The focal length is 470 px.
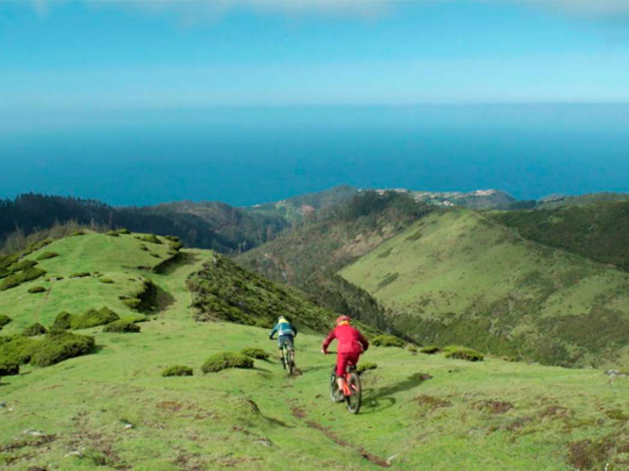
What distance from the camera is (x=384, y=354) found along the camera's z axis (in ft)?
102

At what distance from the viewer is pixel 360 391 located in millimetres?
16980

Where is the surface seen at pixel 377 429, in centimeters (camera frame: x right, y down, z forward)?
(202, 627, 1532)

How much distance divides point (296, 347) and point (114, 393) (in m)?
18.2

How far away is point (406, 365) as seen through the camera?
23.3 metres

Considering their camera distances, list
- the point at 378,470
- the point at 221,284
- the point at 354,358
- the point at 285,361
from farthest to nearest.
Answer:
1. the point at 221,284
2. the point at 285,361
3. the point at 354,358
4. the point at 378,470

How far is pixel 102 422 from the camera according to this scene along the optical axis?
14.0 m

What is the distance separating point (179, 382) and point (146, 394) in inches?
133

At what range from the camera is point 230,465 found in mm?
10672

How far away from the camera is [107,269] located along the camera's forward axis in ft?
209

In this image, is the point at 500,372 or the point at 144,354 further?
the point at 144,354

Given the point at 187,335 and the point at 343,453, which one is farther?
the point at 187,335

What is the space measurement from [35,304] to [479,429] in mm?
46574

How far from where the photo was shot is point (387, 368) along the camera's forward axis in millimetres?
22290

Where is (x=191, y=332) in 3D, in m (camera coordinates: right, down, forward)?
(-9.56, 7.62, 36.68)

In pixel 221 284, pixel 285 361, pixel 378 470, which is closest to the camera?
pixel 378 470

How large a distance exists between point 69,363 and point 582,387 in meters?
25.2

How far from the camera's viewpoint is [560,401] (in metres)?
13.0

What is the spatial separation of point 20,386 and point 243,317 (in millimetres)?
32244

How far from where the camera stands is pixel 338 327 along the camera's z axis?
18214 millimetres

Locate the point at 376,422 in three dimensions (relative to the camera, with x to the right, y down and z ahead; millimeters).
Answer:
(2058, 6279, 15919)

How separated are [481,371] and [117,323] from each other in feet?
88.6

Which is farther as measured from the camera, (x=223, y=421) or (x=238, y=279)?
(x=238, y=279)
